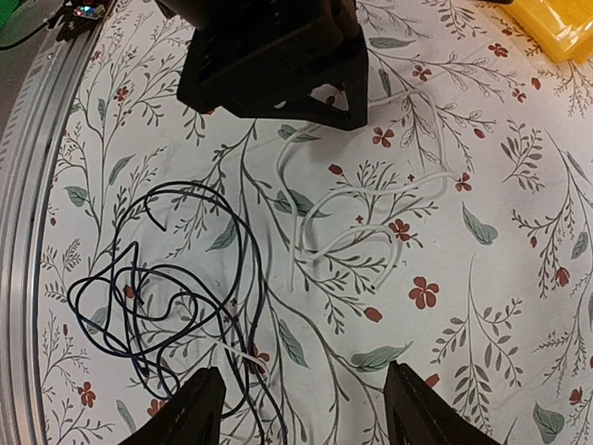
Operator: Quick sanity check: is the metal rail at (28, 186) closer than 0.15m to the end effector tips?
Robot: no
